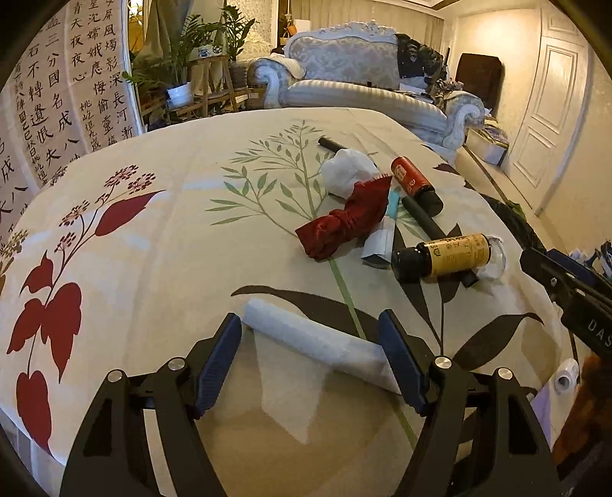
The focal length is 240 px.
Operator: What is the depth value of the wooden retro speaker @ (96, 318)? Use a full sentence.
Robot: I don't see a wooden retro speaker.
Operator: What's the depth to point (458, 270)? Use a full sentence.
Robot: Point (458, 270) is at a depth of 132 mm.
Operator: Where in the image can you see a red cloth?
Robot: (343, 223)
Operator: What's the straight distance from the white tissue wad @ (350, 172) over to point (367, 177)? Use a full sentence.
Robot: distance from the white tissue wad @ (350, 172) to point (367, 177) is roughly 12 mm
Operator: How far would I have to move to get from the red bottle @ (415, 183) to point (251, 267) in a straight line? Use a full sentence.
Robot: Measured point to point, the red bottle @ (415, 183) and point (251, 267) are 159 mm apart.
